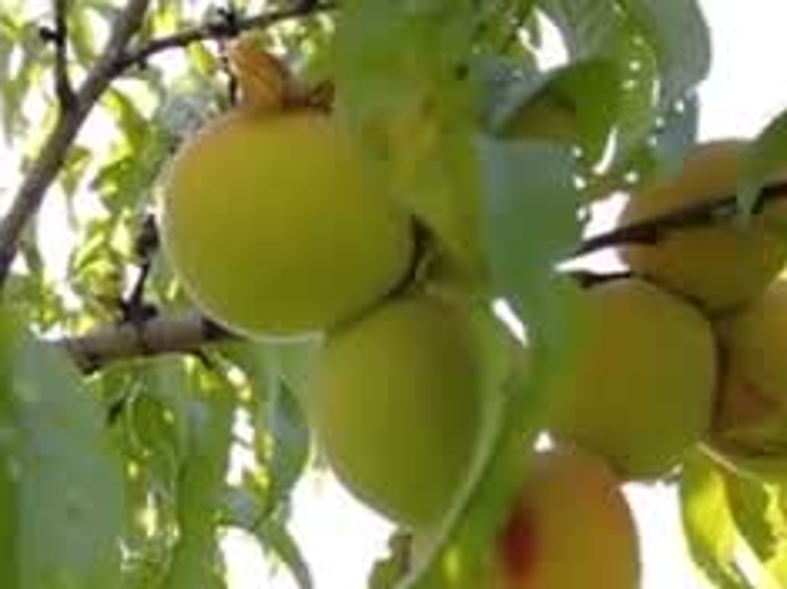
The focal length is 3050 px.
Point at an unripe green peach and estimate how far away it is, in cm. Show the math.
Pixel: (282, 222)
Edge pixels: (169, 169), (400, 282)
Apparent size = √((400 - 169)² + (282 - 169)²) = 257 px
Real size ≈ 6.1 cm
Depth = focal length · real size / apparent size = 3050 · 6.1 / 257 = 72.4 cm
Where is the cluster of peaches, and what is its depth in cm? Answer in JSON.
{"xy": [617, 396], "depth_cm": 74.0}
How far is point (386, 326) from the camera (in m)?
0.718
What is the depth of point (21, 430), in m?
0.662
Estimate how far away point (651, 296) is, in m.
0.746
